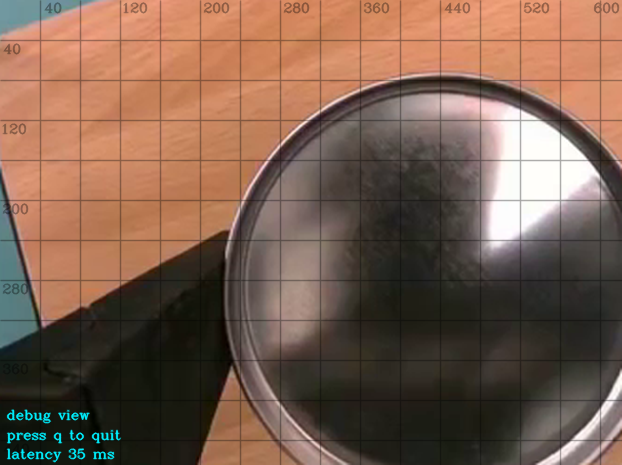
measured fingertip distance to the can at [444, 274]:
15 mm
